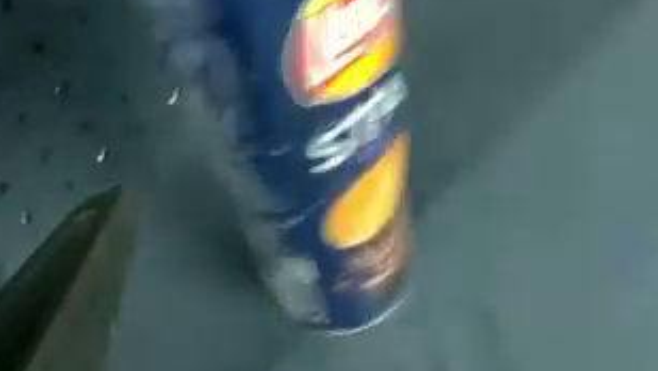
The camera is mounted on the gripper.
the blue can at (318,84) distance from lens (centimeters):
19
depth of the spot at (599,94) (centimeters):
37
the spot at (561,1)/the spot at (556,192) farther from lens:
spot at (561,1)
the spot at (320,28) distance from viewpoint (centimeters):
18
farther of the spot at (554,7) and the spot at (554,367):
spot at (554,7)
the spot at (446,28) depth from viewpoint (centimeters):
42
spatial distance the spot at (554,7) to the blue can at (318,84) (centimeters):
27
